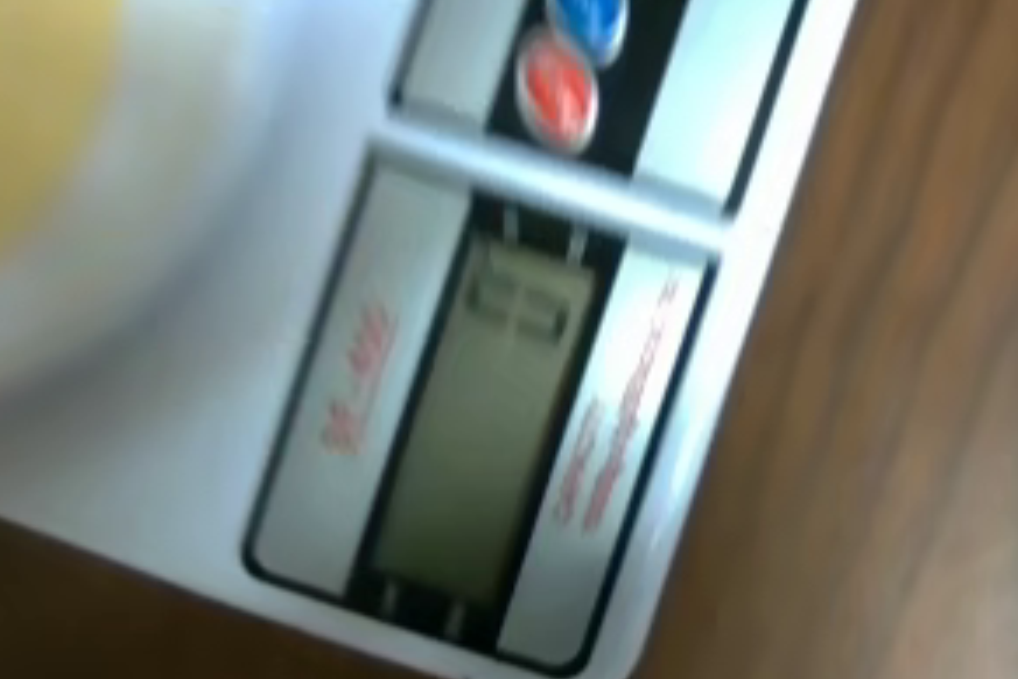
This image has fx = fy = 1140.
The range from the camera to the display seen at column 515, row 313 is 17cm.
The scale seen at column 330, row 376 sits 17cm from the camera.
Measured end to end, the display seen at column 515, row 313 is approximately 5cm.
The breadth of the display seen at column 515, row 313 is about 2cm.
